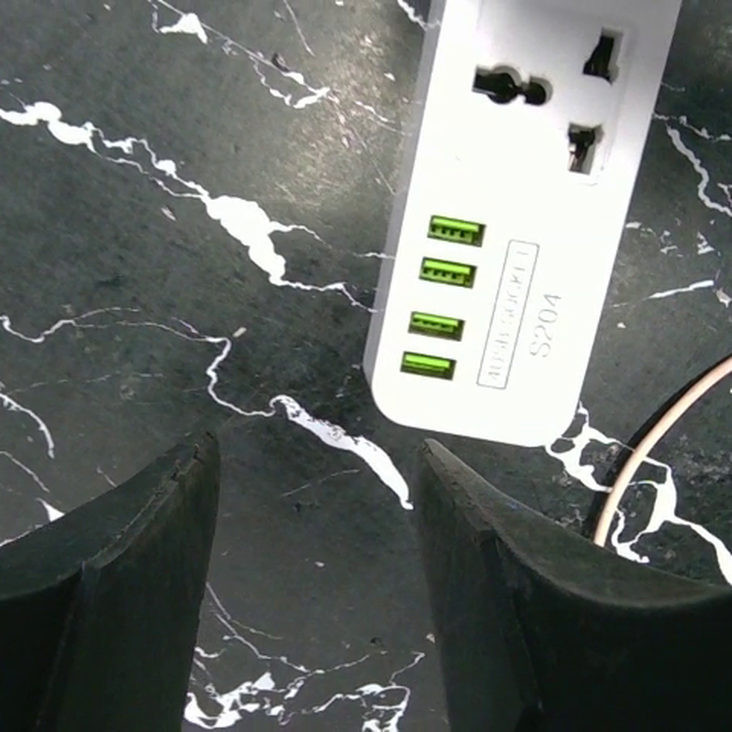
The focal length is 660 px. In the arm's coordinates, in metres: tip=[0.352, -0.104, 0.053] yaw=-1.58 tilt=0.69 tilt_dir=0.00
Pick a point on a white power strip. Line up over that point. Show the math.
White power strip: pixel (520, 229)
Spot straight below the gripper: (315, 409)
Error right in the picture ≈ 0.046 m
Error up in the picture ≈ 0.049 m
Picture right, in the arm's axes = (cos(yaw), sin(yaw)) = (cos(-1.58), sin(-1.58)) = (-0.009, -1.000)
Picture up, in the arm's axes = (-sin(yaw), cos(yaw)) = (1.000, -0.009)
Move = error right * picture right + error up * picture up = 0.046 * (-0.009, -1.000) + 0.049 * (1.000, -0.009) = (0.049, -0.046) m
New position = tip + move = (0.352, -0.104) + (0.049, -0.046) = (0.401, -0.150) m
Distance to move = sqrt(0.049^2 + (-0.046)^2) = 0.067 m
Lined up to begin with (within 0.02 m)? 0.067 >= 0.02, so no
